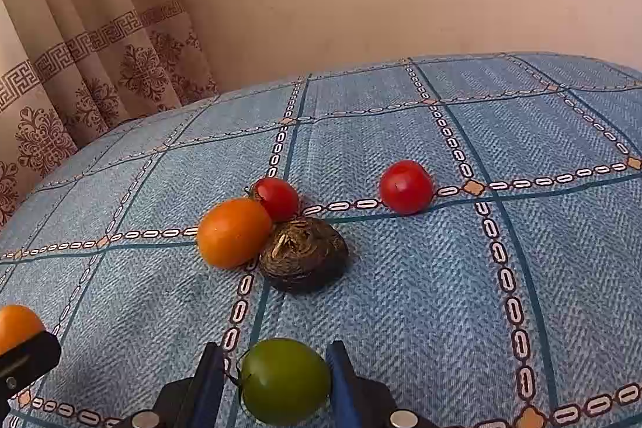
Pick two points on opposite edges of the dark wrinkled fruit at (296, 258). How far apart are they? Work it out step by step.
True size ≈ 4.0 cm
Edges: (264, 276), (340, 235)
Size in pixels = sqrt((340 - 264)^2 + (276 - 235)^2) = 86 px
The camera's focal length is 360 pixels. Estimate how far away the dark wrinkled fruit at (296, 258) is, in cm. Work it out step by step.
Depth = focal length * true size / size in pixels = 360 * 4.0 / 86 = 16.7 cm
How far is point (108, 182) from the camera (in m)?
0.319
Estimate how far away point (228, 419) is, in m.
0.135
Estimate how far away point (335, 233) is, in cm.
16.8
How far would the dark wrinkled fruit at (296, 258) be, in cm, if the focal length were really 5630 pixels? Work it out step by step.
Depth = focal length * true size / size in pixels = 5630 * 4.0 / 86 = 261.9 cm
